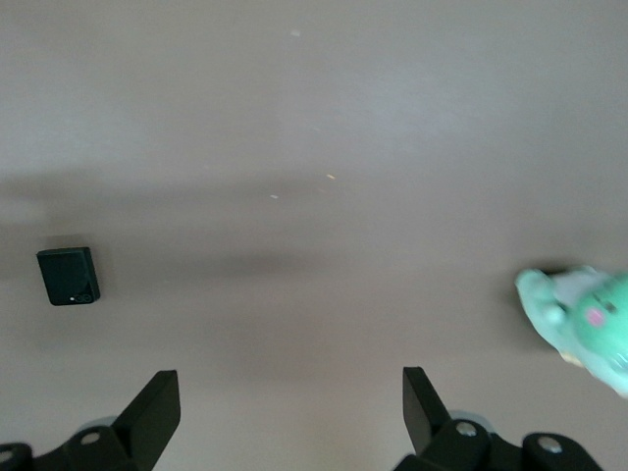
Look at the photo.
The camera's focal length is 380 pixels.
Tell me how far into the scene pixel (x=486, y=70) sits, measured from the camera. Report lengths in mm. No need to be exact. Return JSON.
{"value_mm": 460}
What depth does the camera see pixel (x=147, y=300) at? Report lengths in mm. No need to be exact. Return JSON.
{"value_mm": 563}
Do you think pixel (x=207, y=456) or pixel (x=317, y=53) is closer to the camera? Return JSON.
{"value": "pixel (x=317, y=53)"}
